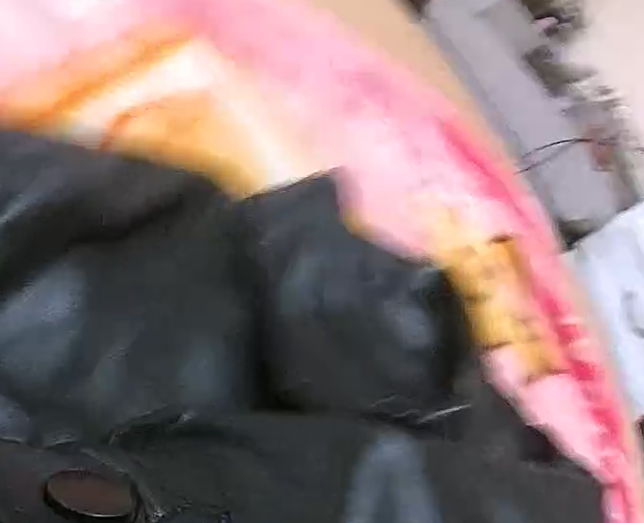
1. please estimate depth for the spot at (158,119)
I need it in m. Format: JSON
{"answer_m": 0.315}
2. How much distance separates the camera from the spot at (364,119)? I need it in m. Format: JSON
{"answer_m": 0.534}
3. Quick check: how far is the spot at (364,119) from the spot at (330,117)? I need it in m. Format: JSON
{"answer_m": 0.061}
4. What's the depth to the spot at (330,117)? I need it in m. Format: JSON
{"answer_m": 0.483}
5. how far away is the spot at (454,240) from the camera in this shot
I need it in m. Format: JSON
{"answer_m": 0.518}
6. Would the spot at (50,179) be farther from the viewpoint than the spot at (547,368)? Format: JSON
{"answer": false}
7. Give the depth of the spot at (171,183) relative to the camera. I need it in m. Format: JSON
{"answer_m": 0.236}
8. What's the straight distance from the spot at (454,240) over to the spot at (158,119)? I need it in m. Format: JSON
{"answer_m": 0.294}
